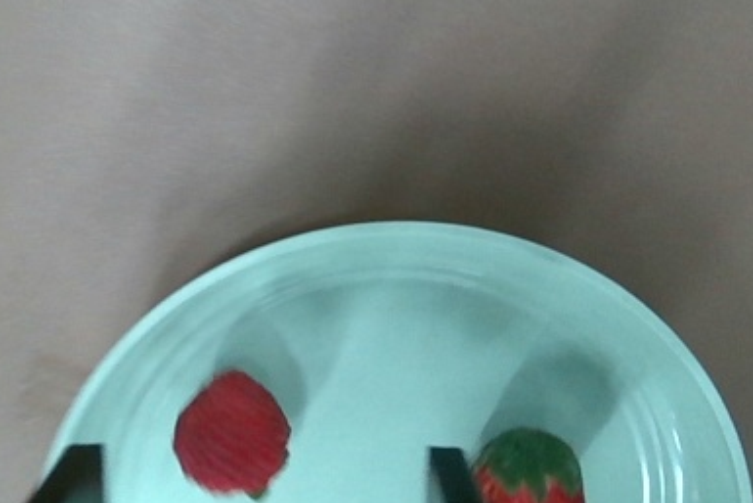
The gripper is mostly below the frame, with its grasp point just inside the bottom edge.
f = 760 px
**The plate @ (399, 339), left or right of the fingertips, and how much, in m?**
Approximately 0.035m to the right.

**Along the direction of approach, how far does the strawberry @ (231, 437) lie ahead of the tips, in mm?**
34mm from the fingertips.

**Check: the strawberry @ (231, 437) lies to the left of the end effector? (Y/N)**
Y

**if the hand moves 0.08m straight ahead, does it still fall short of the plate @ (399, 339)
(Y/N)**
N

